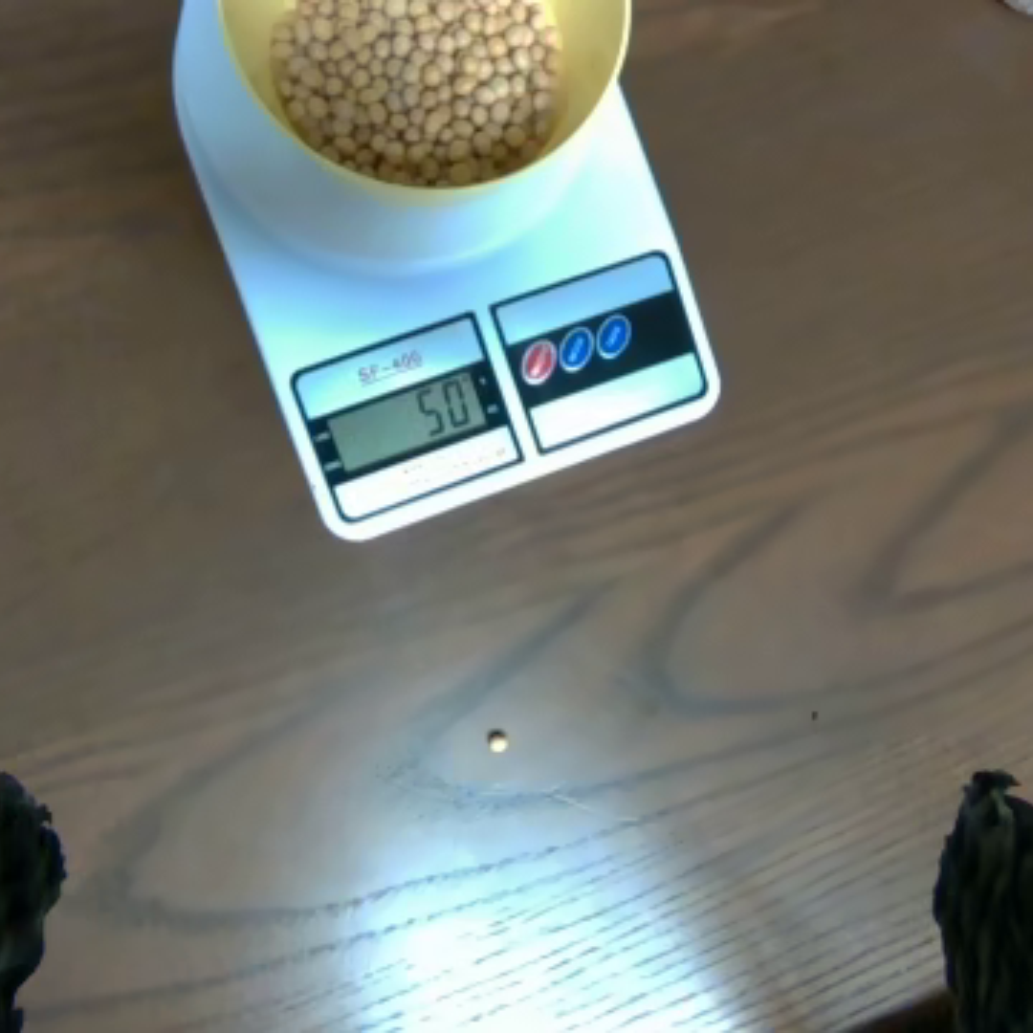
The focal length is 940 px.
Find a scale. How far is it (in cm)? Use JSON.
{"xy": [271, 288], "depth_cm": 31.6}
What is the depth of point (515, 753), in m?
0.345
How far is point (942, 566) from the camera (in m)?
0.368
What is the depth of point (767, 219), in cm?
36.5
